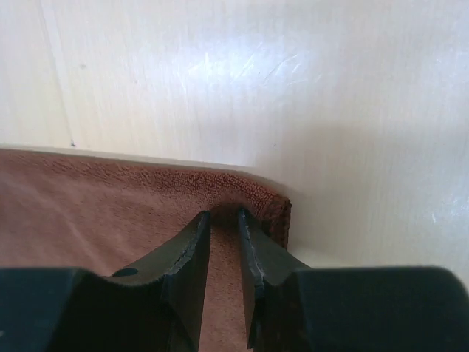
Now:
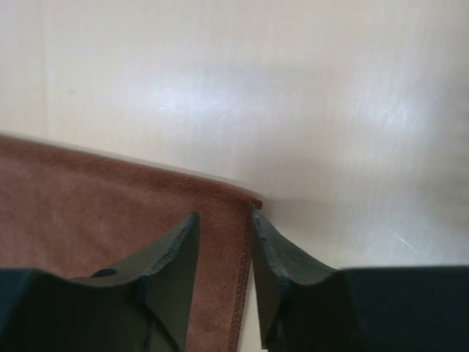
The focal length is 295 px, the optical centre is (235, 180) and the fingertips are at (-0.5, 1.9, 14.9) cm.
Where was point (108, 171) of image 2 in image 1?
[108, 176]
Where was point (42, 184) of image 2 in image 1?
[52, 196]
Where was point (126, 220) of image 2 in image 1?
[141, 227]
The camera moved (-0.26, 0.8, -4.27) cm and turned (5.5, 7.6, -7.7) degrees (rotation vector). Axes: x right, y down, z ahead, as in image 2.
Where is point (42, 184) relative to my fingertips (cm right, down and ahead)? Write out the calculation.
In image 1: (52, 196)
Lens distortion: small
Without the rotation = (52, 196) rotated by (-5.5, -7.6, 7.7) degrees = (-11, 197)
Disparity in x = -11 − 42 = -53 px
Pixels from centre = -11 − 235 = -246 px
Depth = (focal length × move right − pixels from centre × move ahead) ÷ disparity = (295 × (-0.26) − (-246) × (-4.27)) ÷ (-53) = (-76.7 − 1050.42) ÷ (-53) = -1127.12 ÷ (-53) = 21.3 cm
Right of the camera ≈ -14.2 cm
Down from the camera ≈ 0.3 cm
Offset = (right, down, depth) − fingertips = (-14.2, 0.3, 21.3) − (-0.5, 1.9, 14.9) = (-13.7, -1.6, 6.4) cm
Would closing now pinch that exact spot? no
